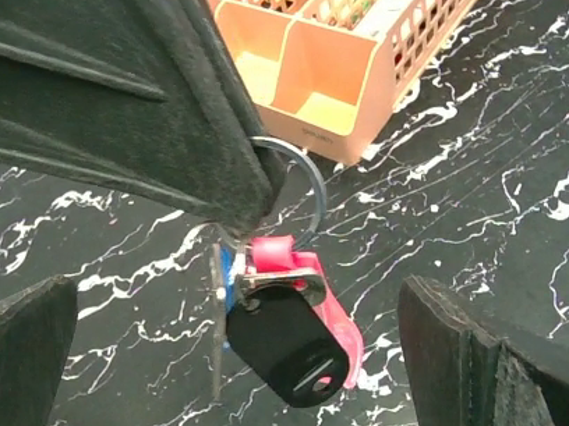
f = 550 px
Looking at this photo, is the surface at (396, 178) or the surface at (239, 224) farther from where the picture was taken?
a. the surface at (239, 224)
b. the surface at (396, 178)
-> b
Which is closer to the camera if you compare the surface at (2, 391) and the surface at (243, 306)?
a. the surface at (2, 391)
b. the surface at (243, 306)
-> a
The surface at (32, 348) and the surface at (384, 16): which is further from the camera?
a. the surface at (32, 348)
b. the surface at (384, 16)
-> b
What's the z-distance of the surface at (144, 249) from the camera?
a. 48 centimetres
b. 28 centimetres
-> a
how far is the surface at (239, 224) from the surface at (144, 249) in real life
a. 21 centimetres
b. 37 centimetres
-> b
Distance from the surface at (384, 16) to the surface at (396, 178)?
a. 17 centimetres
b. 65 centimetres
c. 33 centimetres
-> a
